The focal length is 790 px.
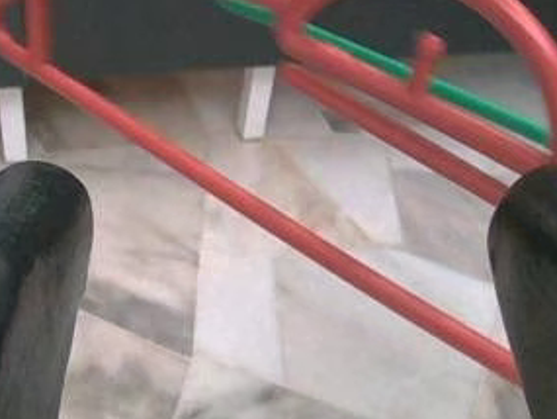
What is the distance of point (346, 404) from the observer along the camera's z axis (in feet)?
3.18

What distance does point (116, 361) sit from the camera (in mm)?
962

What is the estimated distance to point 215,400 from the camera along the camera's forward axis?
944 mm

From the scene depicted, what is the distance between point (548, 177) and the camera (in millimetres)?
95

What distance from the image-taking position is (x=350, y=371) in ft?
3.29

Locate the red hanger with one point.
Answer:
(385, 81)

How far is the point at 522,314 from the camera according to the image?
0.10 m

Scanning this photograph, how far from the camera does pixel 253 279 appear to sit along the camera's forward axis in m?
1.09

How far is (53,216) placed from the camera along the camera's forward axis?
0.291ft

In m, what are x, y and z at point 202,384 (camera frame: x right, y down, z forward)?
(-0.093, 0.213, 0.956)
